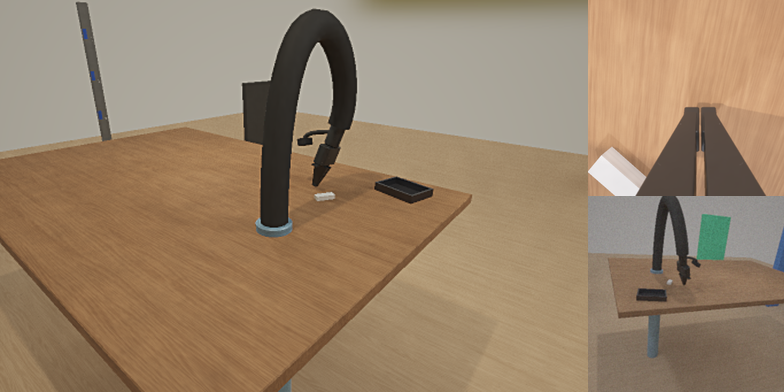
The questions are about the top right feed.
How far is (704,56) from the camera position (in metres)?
0.123

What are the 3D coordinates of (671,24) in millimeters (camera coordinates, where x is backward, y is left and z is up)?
(-123, 9, 47)

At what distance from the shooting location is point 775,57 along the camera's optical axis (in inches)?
4.43

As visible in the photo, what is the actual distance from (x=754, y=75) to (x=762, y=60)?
0.034 ft

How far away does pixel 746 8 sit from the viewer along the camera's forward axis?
0.109m

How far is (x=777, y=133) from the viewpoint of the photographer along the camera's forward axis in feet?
0.409

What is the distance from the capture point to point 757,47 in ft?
0.373

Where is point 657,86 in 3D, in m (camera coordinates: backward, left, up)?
(-0.138, 0.020, 0.008)

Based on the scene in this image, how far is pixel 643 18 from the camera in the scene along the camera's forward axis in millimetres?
127

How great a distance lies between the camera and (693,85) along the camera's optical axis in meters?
0.131

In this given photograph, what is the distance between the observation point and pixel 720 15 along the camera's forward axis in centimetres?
11.4

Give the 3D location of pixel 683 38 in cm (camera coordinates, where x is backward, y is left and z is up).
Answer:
(-12.4, 0.2, 3.9)

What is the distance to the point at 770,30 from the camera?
109 millimetres
